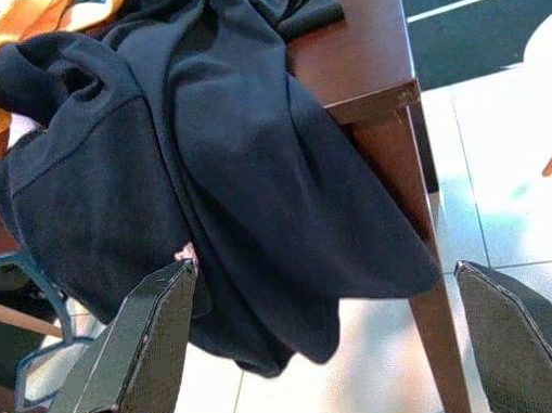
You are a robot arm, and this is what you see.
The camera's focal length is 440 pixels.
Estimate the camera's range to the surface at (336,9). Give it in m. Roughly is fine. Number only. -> 0.38
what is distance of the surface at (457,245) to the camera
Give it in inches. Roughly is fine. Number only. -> 39
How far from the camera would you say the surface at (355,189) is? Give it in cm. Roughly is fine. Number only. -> 31
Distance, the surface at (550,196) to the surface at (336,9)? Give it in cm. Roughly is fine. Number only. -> 85
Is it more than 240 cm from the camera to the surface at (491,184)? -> no
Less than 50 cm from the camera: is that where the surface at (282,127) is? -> yes
